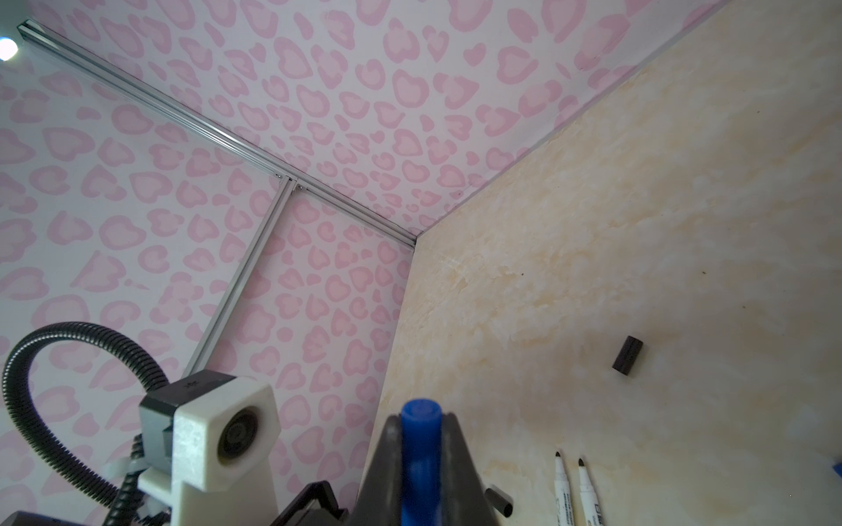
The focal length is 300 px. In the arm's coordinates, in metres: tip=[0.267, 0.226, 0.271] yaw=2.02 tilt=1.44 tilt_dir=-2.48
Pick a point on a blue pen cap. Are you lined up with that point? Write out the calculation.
Blue pen cap: at (422, 411)
Going straight down, the gripper lands at: (758, 522)
Error right in the picture ~ 0.012 m, after correcting for the viewing angle (in raw pixels, the point is left of the landing spot)
Error up in the picture ~ 0.001 m
Picture right, in the arm's axes = (cos(yaw), sin(yaw)) = (cos(2.02), sin(2.02)) = (-0.434, 0.901)
Picture up, in the arm's axes = (-sin(yaw), cos(yaw)) = (-0.901, -0.434)
Move = error right * picture right + error up * picture up = 0.012 * (-0.434, 0.901) + 0.001 * (-0.901, -0.434) = (-0.006, 0.010) m
Target = tip + move = (0.267, 0.226) + (-0.006, 0.010) = (0.261, 0.236) m
Distance to move = sqrt((-0.006)**2 + 0.010**2) = 0.012 m
Lined up (within 0.02 m)? 0.012 < 0.02, so yes
